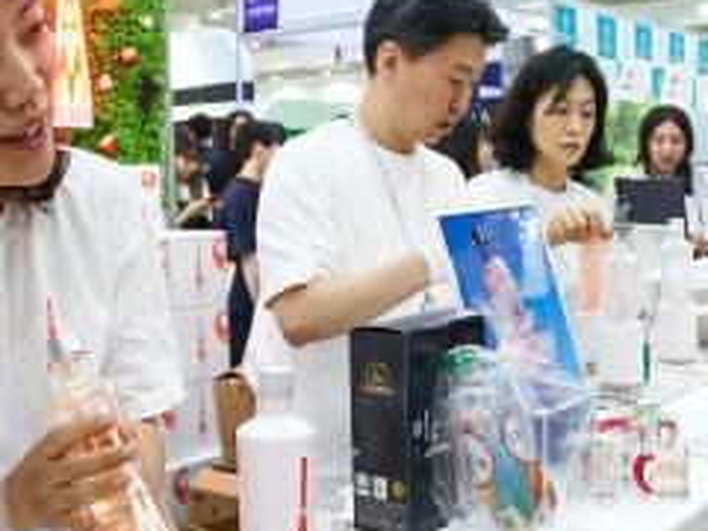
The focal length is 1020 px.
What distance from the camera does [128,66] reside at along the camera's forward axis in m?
4.10

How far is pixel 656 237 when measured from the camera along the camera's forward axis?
8.15 feet

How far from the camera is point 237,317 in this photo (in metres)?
4.60

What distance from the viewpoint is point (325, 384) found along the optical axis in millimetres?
2127

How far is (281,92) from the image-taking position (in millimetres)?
21986

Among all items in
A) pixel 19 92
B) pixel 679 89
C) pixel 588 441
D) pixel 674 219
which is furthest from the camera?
pixel 679 89

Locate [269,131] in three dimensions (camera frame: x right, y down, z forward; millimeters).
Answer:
(-437, -699, 5373)

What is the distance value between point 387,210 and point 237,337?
2.56 meters

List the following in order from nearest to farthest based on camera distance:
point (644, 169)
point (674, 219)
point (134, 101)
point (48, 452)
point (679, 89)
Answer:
point (48, 452) → point (674, 219) → point (134, 101) → point (644, 169) → point (679, 89)

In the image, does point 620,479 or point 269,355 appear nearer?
point 620,479

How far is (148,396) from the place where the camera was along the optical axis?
139 cm

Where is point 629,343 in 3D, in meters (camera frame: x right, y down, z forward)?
(0.52, 0.15, 1.92)

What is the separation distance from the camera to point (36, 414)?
1217mm

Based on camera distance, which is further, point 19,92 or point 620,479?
point 620,479

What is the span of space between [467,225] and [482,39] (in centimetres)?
78

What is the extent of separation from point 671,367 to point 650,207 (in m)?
0.62

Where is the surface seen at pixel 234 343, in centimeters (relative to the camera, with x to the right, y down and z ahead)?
(-54, 36, 465)

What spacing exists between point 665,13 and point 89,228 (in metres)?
15.5

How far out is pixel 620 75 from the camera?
6718mm

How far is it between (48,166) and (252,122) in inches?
169

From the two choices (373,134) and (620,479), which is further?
(373,134)

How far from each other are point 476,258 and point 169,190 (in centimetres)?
328

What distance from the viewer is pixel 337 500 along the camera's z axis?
4.83 ft
